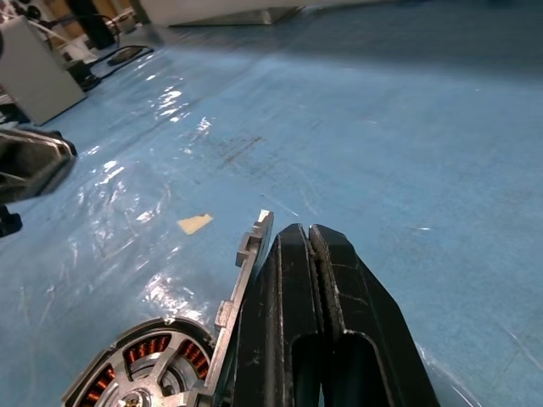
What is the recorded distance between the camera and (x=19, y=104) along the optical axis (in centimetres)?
68.7

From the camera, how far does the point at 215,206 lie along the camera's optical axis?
292 millimetres

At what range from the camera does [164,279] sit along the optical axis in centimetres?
24.9

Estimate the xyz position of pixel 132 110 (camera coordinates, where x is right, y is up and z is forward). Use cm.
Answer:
(-22.6, 16.0, 55.9)

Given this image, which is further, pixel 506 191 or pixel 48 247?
pixel 48 247

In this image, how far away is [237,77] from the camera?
1.654 ft

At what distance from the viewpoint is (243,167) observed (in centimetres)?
32.3

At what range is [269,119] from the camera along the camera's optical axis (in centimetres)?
37.5

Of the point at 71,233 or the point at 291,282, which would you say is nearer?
the point at 291,282

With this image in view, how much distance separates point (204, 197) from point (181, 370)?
0.173m

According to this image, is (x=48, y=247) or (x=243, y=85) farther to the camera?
(x=243, y=85)

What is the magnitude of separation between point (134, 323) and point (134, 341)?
2.47 inches

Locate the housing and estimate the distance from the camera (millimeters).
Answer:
[144, 373], 159 millimeters

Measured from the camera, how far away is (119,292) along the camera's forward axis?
255 millimetres

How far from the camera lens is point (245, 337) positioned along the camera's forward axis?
2.41 inches

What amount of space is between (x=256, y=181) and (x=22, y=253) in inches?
10.19

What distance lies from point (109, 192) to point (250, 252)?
317mm

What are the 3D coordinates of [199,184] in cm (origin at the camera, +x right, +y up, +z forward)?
(-6.6, 2.1, 32.5)
